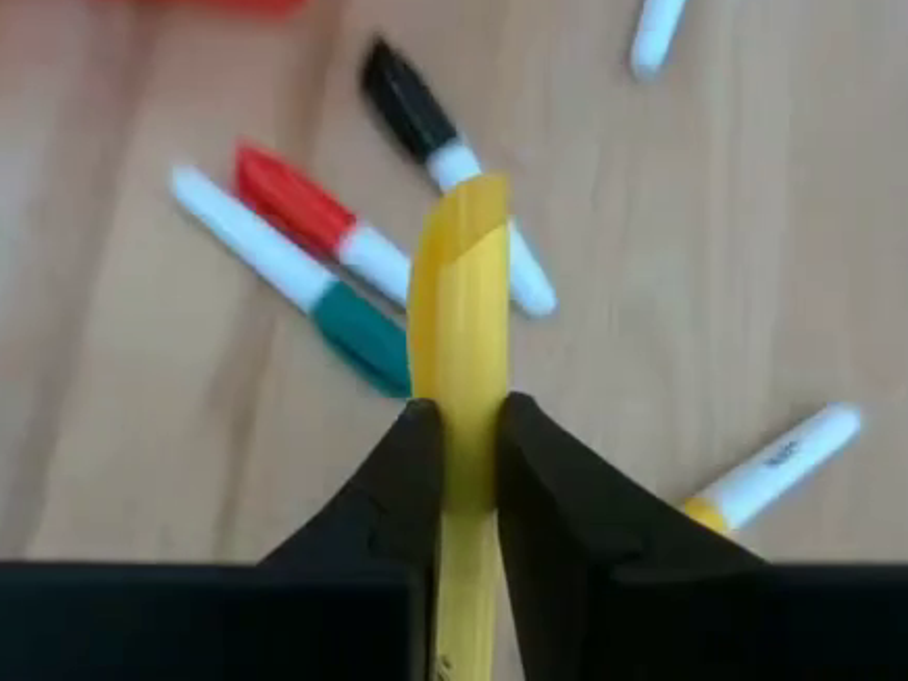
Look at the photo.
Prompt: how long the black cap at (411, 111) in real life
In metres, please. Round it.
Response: About 0.03 m

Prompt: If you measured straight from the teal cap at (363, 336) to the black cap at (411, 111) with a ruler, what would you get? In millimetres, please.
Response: About 62 mm

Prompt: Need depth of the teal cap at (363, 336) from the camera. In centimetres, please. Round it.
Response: About 17 cm

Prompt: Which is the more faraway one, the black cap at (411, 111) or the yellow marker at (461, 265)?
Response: The black cap

